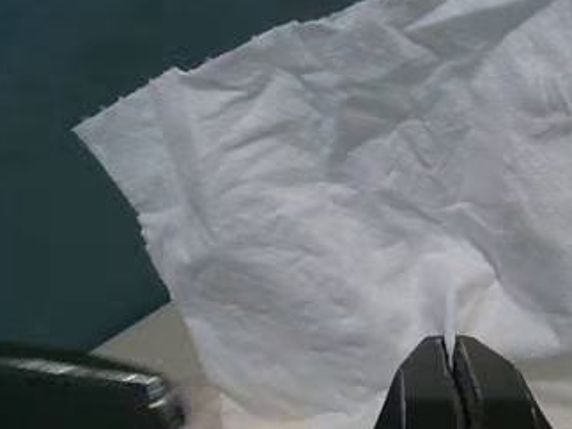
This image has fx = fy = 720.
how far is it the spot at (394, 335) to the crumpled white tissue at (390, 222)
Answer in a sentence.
A straight line from the spot at (394, 335) to the crumpled white tissue at (390, 222) would be 2 centimeters long.
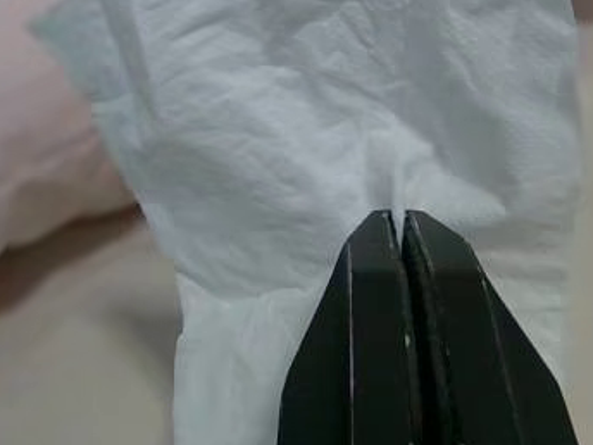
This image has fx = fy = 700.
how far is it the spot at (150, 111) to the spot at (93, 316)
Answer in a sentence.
A straight line from the spot at (150, 111) to the spot at (93, 316) would be 15 centimeters long.
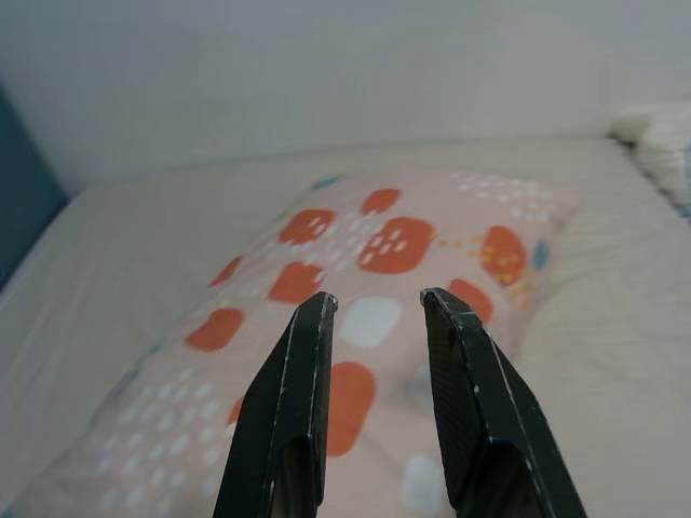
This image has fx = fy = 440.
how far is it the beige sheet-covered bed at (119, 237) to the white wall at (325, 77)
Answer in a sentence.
A straight line from the beige sheet-covered bed at (119, 237) to the white wall at (325, 77) would be 50 centimeters long.
